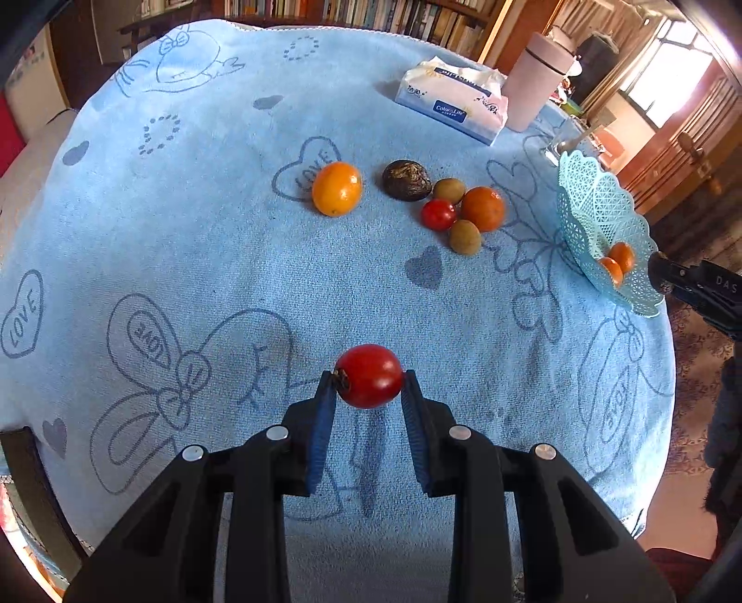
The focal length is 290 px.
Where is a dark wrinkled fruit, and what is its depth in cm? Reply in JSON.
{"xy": [406, 181], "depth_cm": 21.1}
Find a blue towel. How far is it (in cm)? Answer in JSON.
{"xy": [179, 296], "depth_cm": 16.7}
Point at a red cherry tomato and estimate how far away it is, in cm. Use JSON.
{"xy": [369, 373], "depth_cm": 11.4}
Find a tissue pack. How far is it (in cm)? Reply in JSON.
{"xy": [462, 97], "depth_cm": 24.0}
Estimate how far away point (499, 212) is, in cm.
21.2
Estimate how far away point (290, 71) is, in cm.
26.7
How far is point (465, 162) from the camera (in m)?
0.26
